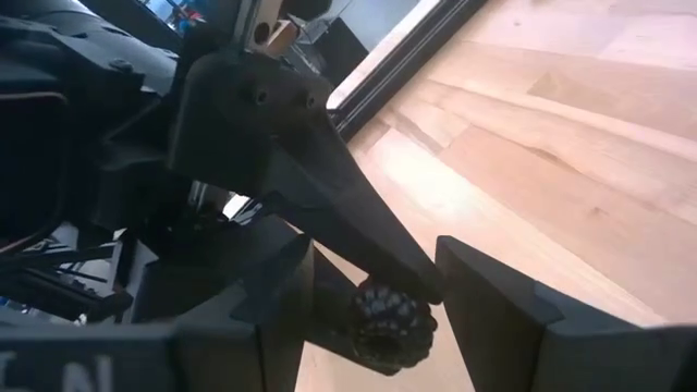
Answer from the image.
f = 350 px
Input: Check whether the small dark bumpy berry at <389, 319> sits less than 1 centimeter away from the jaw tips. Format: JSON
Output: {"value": false}
